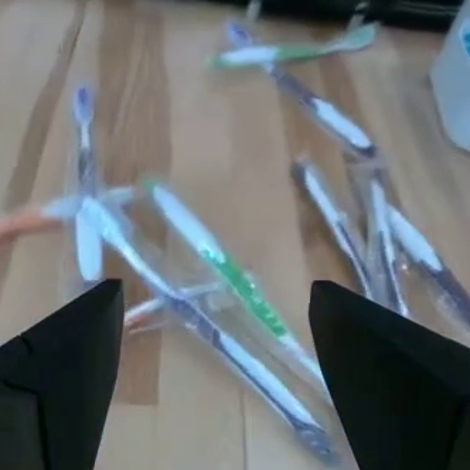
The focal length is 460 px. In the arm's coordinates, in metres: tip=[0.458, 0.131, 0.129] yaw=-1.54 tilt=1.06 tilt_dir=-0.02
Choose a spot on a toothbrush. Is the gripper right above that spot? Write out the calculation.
Toothbrush: at (248, 367)
Spot straight below the gripper: (169, 446)
Error right in the picture ≈ 0.038 m
Error up in the picture ≈ 0.035 m
Picture right, in the arm's axes = (cos(yaw), sin(yaw)) = (cos(-1.54), sin(-1.54)) = (0.031, -1.000)
Picture up, in the arm's axes = (-sin(yaw), cos(yaw)) = (1.000, 0.031)
Move = error right * picture right + error up * picture up = 0.038 * (0.031, -1.000) + 0.035 * (1.000, 0.031) = (0.036, -0.037) m
Target = tip + move = (0.458, 0.131) + (0.036, -0.037) = (0.494, 0.094) m
Distance to move = sqrt(0.036^2 + (-0.037)^2) = 0.052 m
Lined up (within 0.02 m)? 0.052 >= 0.02, so no
